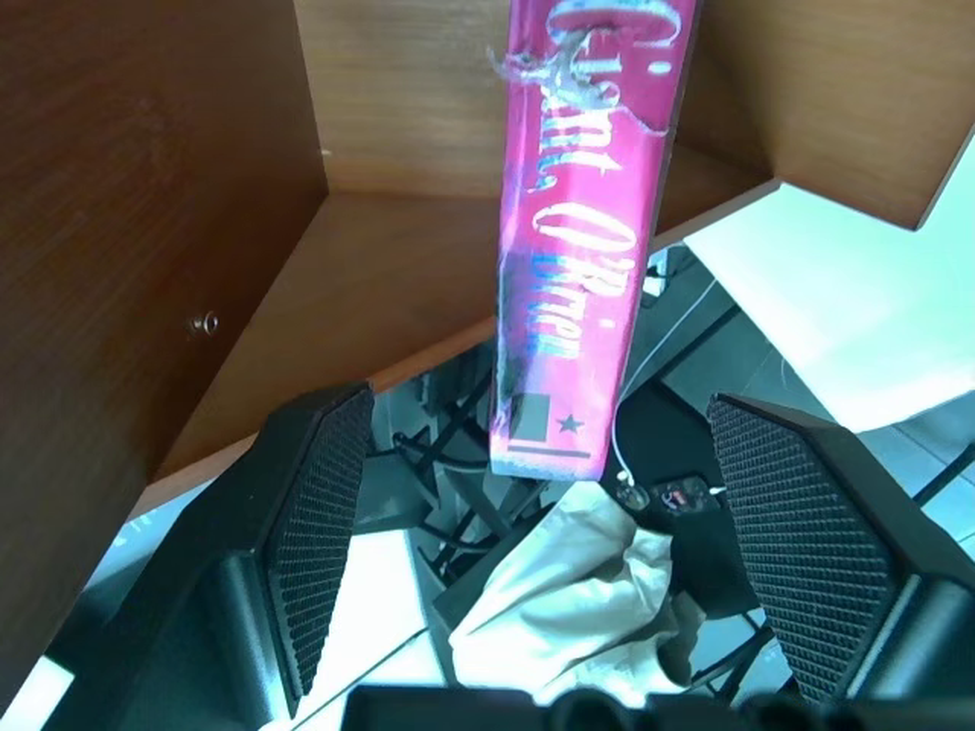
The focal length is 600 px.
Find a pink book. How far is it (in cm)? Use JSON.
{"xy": [594, 67], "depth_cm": 10.1}
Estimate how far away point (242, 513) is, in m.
0.066
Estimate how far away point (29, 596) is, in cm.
12.5
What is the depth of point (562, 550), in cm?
108.2
